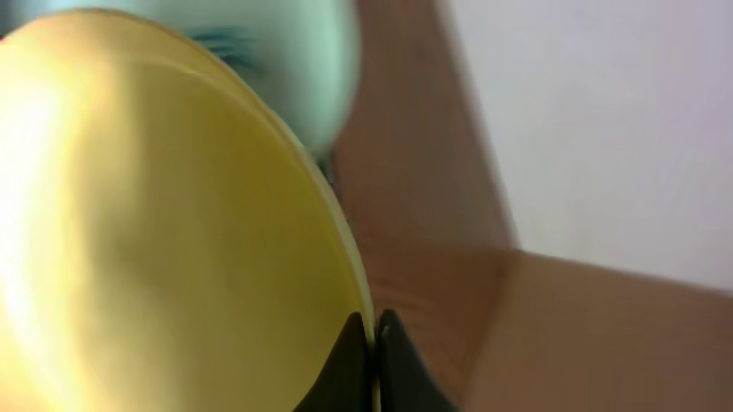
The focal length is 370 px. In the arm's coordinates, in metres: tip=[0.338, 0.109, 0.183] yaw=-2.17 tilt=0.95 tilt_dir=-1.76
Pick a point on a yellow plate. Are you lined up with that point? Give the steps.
Yellow plate: pixel (184, 290)
Spot straight below the gripper: (260, 302)
Offset right in the image ≈ -0.010 m
Offset up in the image ≈ 0.000 m
Image right, in the arm's axes = (cos(yaw), sin(yaw)) = (cos(-2.17), sin(-2.17)) = (-0.564, -0.826)
Image up, in the arm's axes = (-sin(yaw), cos(yaw)) = (0.826, -0.564)
Move = offset right × image right + offset up × image up = -0.010 × (-0.564, -0.826) + 0.000 × (0.826, -0.564) = (0.006, 0.008) m
Goal = tip + move = (0.338, 0.109) + (0.006, 0.008) = (0.344, 0.117) m
Length of the move = √(0.006² + 0.008²) = 0.010 m
Lined up (within 0.02 m)? 0.010 < 0.02, so yes
